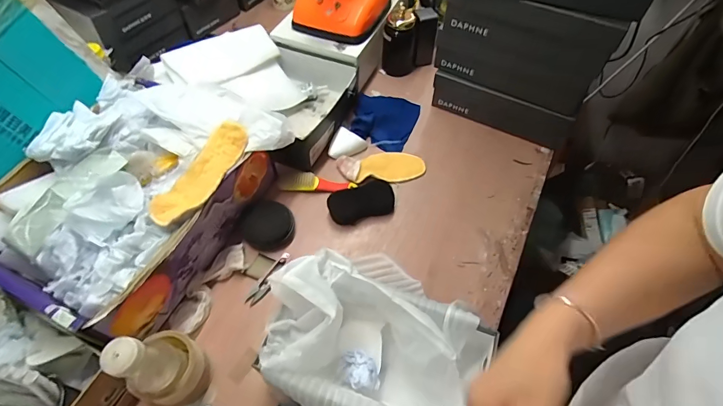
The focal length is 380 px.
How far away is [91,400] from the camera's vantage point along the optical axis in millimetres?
493

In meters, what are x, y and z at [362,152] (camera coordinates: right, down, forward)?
(0.003, -0.112, 0.837)

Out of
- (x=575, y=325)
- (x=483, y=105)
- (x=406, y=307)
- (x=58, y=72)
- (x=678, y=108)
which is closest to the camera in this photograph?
(x=575, y=325)

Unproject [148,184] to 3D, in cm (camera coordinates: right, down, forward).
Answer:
(-34.2, -2.9, 61.3)

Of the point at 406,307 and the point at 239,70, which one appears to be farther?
the point at 239,70

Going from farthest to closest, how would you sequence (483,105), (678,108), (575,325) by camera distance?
(678,108)
(483,105)
(575,325)

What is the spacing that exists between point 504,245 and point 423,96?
39.7 cm

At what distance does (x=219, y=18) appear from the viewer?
1.058m

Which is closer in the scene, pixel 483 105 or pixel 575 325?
pixel 575 325

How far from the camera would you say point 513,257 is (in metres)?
0.680

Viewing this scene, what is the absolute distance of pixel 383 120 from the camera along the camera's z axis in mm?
839

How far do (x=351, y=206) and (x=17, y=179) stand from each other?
543mm

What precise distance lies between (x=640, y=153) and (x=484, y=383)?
108.7cm

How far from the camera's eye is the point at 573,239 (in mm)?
1046

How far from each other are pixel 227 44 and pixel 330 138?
313 mm

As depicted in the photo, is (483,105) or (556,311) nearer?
(556,311)

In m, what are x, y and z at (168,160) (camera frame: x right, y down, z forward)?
(-0.325, -0.071, 0.642)

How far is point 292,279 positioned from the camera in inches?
19.24

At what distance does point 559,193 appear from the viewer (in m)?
1.165

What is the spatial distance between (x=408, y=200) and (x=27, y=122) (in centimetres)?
64.7

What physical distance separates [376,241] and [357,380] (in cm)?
25.8

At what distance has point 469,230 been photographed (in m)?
0.715

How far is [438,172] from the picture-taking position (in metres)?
0.776
